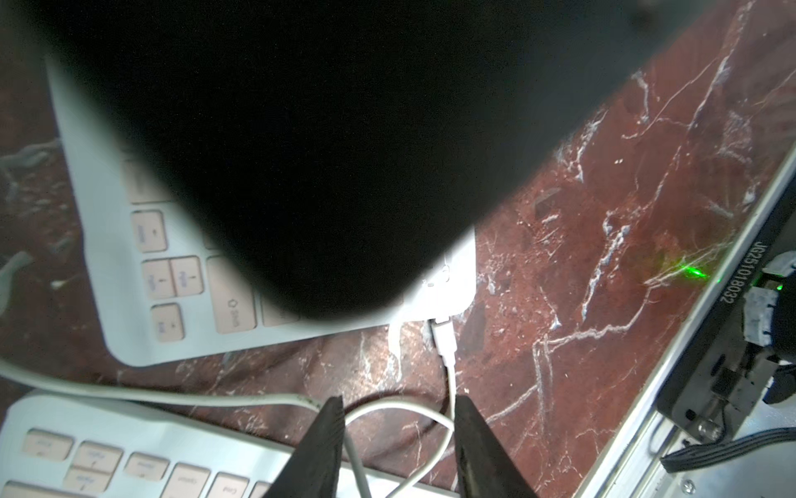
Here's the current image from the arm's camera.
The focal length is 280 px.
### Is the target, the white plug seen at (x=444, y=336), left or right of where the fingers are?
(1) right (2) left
(1) right

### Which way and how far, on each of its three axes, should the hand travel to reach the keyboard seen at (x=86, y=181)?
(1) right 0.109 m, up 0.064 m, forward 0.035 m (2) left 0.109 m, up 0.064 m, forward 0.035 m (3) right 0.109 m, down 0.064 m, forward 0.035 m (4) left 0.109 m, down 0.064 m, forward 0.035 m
(2) left 0.109 m, up 0.064 m, forward 0.035 m

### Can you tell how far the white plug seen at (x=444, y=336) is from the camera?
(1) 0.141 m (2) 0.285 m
(1) 0.141 m

